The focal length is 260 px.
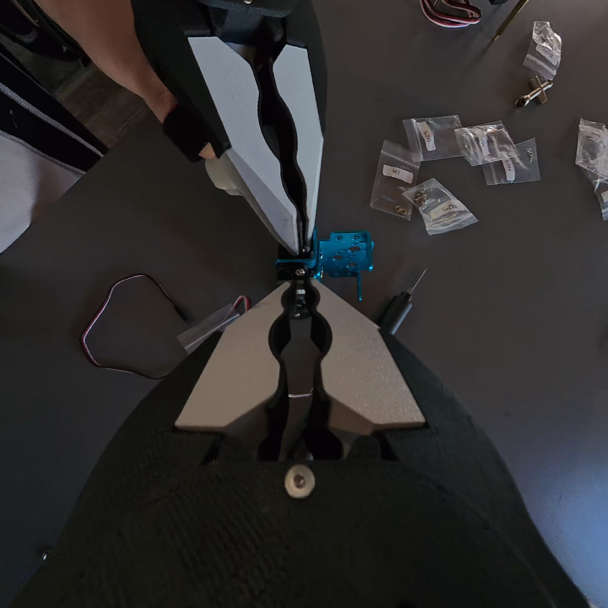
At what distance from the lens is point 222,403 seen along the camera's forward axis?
6.9 centimetres

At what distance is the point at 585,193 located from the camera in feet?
0.862

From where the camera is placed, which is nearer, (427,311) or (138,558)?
(138,558)

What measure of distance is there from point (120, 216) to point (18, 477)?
0.186 m

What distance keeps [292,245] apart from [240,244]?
0.072 meters

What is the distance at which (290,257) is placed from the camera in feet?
0.520

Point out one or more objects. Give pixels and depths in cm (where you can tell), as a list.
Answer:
- black servo (299, 303)
- cross wrench (536, 90): 25.8 cm

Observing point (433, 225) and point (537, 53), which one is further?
point (537, 53)

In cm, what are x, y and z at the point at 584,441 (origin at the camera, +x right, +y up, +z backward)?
(25.4, -12.4, -23.0)

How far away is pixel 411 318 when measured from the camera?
22.0cm

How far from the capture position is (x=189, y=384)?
7.5 cm

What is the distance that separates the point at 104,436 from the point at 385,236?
0.860 feet

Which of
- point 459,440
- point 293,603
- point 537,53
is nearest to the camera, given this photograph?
point 293,603

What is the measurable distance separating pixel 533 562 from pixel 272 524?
0.045 metres

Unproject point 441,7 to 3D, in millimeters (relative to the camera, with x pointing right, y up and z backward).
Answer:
(140, 301, -259)

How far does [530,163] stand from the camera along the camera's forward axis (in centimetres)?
25.2

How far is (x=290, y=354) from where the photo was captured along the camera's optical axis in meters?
0.201

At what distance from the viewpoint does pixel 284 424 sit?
0.192m
